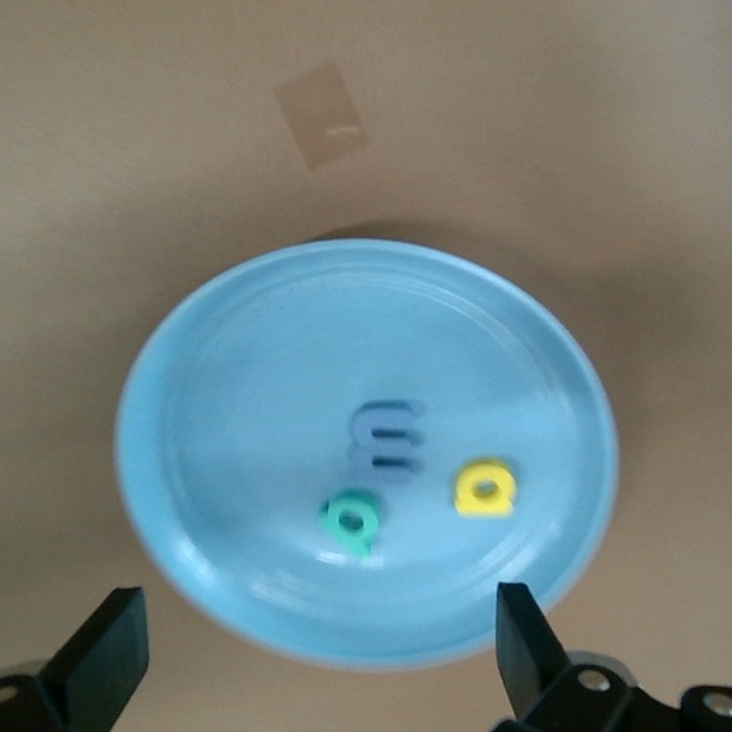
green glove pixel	no green glove visible
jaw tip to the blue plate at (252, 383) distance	4.1 in
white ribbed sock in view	no
